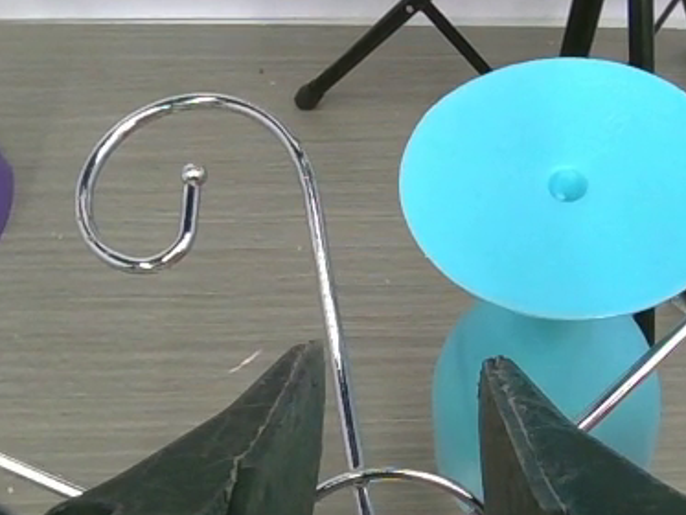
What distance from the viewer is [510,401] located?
11.6 centimetres

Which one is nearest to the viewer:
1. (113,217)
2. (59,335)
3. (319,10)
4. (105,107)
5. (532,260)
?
(532,260)

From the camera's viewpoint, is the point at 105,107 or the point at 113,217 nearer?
the point at 113,217

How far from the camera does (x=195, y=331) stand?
0.552 metres

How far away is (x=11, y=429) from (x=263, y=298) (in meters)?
0.180

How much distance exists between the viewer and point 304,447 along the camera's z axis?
12.4cm

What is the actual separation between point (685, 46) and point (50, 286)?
0.554 meters

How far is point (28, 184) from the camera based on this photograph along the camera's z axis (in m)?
0.631

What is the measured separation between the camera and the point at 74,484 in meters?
0.497

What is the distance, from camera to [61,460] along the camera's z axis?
1.664ft

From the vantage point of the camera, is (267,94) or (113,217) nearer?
(113,217)

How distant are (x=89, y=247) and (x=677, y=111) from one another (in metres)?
0.485

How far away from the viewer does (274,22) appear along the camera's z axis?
0.722 m

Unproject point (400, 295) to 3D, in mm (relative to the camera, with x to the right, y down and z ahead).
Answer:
(41, 27, 559)

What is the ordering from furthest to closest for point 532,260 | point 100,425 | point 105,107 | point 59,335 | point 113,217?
1. point 105,107
2. point 113,217
3. point 59,335
4. point 100,425
5. point 532,260

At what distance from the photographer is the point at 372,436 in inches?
19.77

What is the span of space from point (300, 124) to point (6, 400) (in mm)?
297

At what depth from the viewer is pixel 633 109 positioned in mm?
183

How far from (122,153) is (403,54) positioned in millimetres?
248

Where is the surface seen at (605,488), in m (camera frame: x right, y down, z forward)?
(0.028, 0.025, 0.082)

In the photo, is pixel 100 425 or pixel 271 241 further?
pixel 271 241

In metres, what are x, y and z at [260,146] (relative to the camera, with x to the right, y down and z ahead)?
(-0.064, -0.087, 0.640)

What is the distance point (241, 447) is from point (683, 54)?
68.3cm
